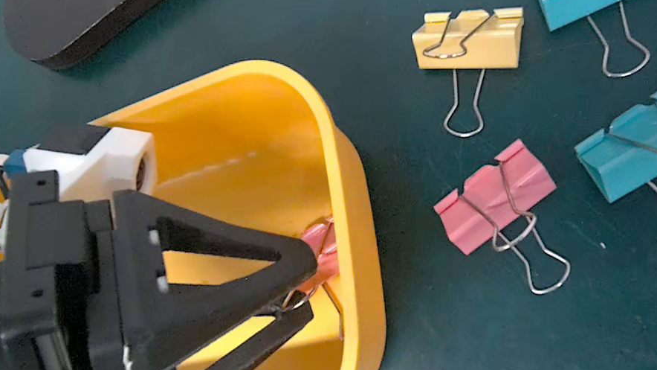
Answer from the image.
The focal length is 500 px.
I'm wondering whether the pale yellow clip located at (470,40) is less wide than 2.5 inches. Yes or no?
yes
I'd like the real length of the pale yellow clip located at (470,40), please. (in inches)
approximately 2.1 inches
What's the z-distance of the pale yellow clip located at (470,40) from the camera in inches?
approximately 9.9 inches
